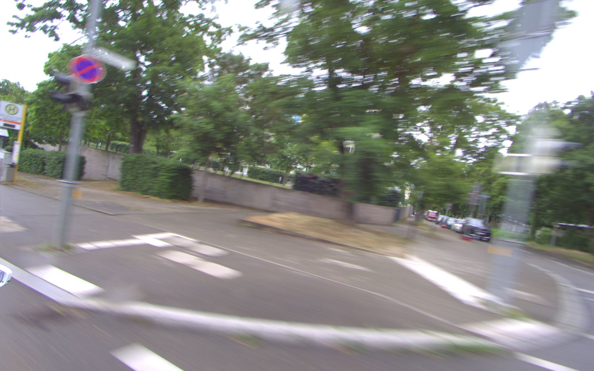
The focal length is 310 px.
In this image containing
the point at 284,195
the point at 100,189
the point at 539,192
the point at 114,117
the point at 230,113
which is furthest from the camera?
the point at 539,192

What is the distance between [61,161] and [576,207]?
125ft

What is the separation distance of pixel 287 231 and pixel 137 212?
5.02m

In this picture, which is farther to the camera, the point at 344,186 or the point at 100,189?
the point at 100,189

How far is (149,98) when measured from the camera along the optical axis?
18.6 metres

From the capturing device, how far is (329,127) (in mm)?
11207

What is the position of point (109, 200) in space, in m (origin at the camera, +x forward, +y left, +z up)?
(11.88, 7.37, -0.26)

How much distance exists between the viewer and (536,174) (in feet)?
16.2

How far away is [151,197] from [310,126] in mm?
8421

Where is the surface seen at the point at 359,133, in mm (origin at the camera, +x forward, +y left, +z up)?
(7244, -1439, 1372)

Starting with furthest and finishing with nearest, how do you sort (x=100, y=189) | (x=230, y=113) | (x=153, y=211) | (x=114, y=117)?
(x=114, y=117), (x=100, y=189), (x=230, y=113), (x=153, y=211)

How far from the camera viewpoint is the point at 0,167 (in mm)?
13699

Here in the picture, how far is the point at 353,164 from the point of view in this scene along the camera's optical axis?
28.3 ft

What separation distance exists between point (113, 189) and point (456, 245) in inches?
677

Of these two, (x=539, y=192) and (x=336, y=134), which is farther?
(x=539, y=192)

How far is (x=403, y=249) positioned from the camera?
29.7 ft

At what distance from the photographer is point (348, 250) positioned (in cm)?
792

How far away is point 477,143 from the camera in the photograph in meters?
23.7

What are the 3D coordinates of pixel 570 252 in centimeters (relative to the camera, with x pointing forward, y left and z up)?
(2280, -2033, -423)

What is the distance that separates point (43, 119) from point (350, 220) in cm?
1876

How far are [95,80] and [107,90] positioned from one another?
42.4ft

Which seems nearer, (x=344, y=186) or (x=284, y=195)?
(x=344, y=186)

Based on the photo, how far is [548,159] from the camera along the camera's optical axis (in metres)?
4.87
